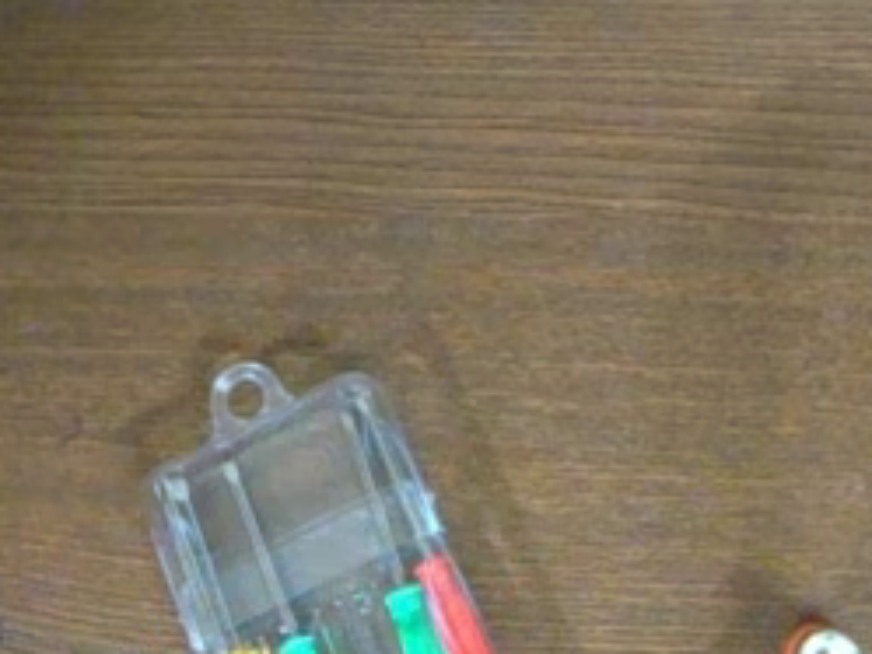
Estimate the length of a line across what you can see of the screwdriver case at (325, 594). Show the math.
True size ≈ 7.2 cm
Edges: (192, 642), (446, 551)
Apparent size = √((446 - 192)² + (642 - 551)²) = 270 px
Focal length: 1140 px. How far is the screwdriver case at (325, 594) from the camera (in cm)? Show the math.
Depth = focal length × true size / apparent size = 1140 × 7.2 / 270 = 30.4 cm
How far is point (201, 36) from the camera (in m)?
0.38
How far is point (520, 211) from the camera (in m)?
0.34
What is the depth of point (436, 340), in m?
0.33
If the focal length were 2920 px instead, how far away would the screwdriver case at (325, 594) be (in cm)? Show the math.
Depth = focal length × true size / apparent size = 2920 × 7.2 / 270 = 77.9 cm
